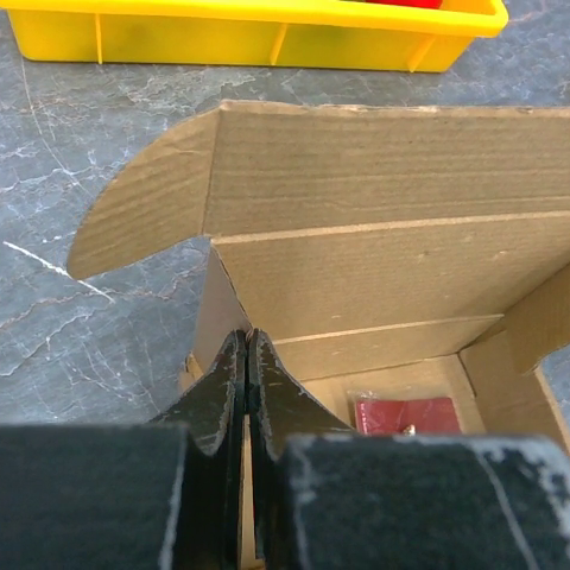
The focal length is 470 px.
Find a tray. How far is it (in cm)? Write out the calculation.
Location: (190, 36)
Opposite edges: (14, 36), (495, 36)
Apparent size = 495 − 14 = 481 px
True size ≈ 34.8 cm
Distance from the camera = focal length × true size / apparent size = 470 × 34.8 / 481 = 34.0 cm
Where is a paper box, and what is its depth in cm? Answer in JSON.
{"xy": [391, 177], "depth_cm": 12.8}
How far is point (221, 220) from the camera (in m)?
0.128
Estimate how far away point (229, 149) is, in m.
0.106
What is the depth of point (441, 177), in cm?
13.2
